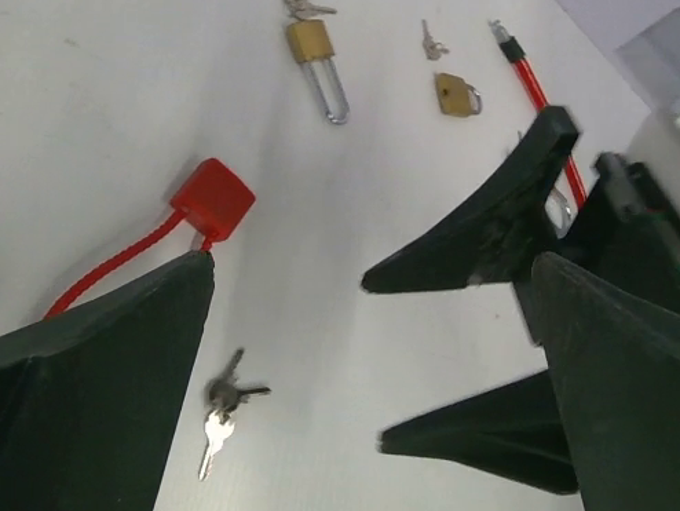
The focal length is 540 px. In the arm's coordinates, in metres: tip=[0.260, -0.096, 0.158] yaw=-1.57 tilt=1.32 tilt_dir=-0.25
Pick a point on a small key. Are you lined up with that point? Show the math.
Small key: at (219, 423)
Spot straight below the gripper: (150, 314)
Gap right in the image ≈ 0.041 m
Gap up in the image ≈ -0.050 m
Image right, in the arm's axes = (cos(yaw), sin(yaw)) = (cos(-1.57), sin(-1.57)) = (0.001, -1.000)
Image up, in the arm's axes = (-sin(yaw), cos(yaw)) = (1.000, 0.001)
Move = gap right × image right + gap up × image up = 0.041 × (0.001, -1.000) + (-0.050) × (1.000, 0.001) = (-0.050, -0.041) m
Target = tip + move = (0.260, -0.096) + (-0.050, -0.041) = (0.210, -0.137) m
Length of the move = √((-0.050)² + (-0.041)²) = 0.065 m
Lined up (within 0.02 m)? 0.065 ≥ 0.02, so no
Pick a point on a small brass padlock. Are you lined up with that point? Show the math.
Small brass padlock: at (457, 97)
Spot straight below the gripper: (150, 314)
Gap right in the image ≈ 0.236 m
Gap up in the image ≈ 0.207 m
Image right, in the arm's axes = (cos(yaw), sin(yaw)) = (cos(-1.57), sin(-1.57)) = (0.001, -1.000)
Image up, in the arm's axes = (-sin(yaw), cos(yaw)) = (1.000, 0.001)
Move = gap right × image right + gap up × image up = 0.236 × (0.001, -1.000) + 0.207 × (1.000, 0.001) = (0.207, -0.236) m
Target = tip + move = (0.260, -0.096) + (0.207, -0.236) = (0.467, -0.332) m
Length of the move = √(0.207² + (-0.236)²) = 0.314 m
Lined up (within 0.02 m)? 0.314 ≥ 0.02, so no
